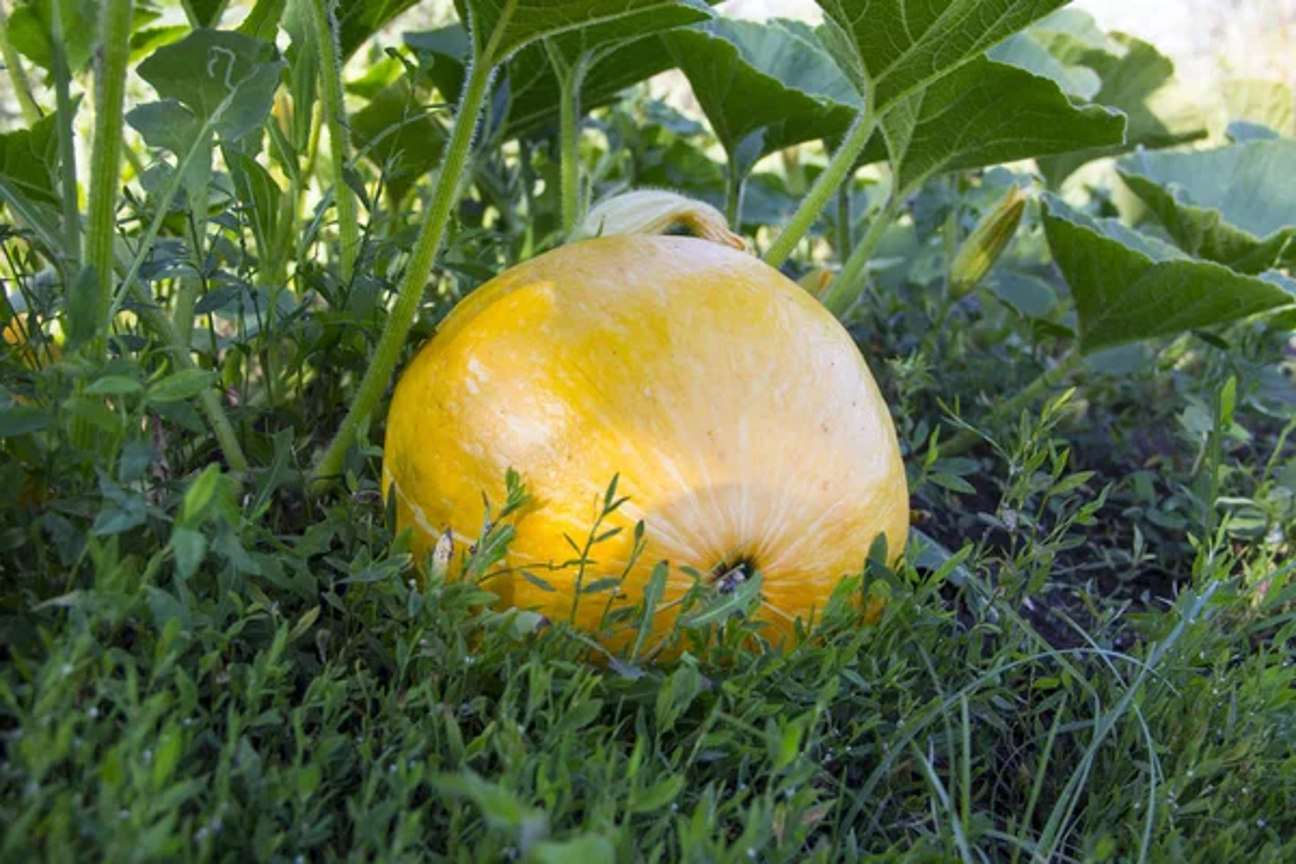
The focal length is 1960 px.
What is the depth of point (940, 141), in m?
1.330
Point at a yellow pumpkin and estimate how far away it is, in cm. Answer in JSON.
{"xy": [651, 417], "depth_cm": 107.6}
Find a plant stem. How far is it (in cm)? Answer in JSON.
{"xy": [415, 271], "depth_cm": 112.4}
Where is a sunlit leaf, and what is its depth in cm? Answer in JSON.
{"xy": [990, 124], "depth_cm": 129.7}
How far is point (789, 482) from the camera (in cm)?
108.4
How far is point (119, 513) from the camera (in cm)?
94.1
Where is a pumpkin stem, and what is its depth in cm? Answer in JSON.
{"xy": [657, 219], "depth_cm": 125.3}
